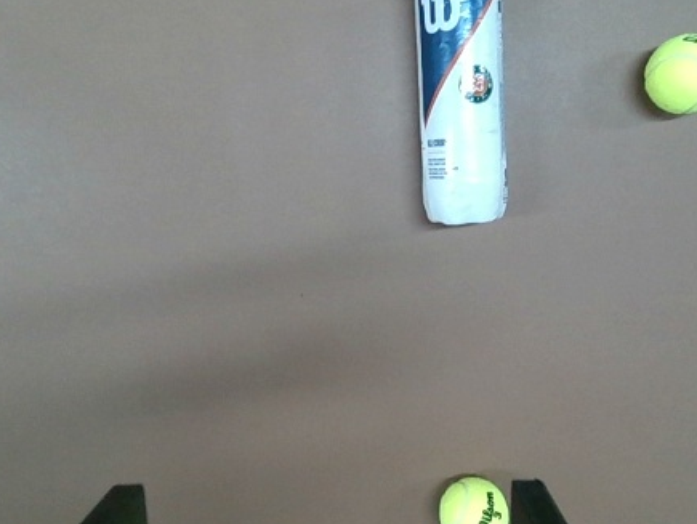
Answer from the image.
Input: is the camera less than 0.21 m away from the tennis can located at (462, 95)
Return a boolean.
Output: false
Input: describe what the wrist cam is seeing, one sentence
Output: Two yellow-green tennis balls and a white and blue Wilson tube lie on a plain grey-brown surface, with two dark gripper fingers at the bottom edge.
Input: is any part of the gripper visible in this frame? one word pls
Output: Yes
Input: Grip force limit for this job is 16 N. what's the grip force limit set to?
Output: The grip force limit is 16 N.
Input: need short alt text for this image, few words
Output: Tennis balls and tube below gripper
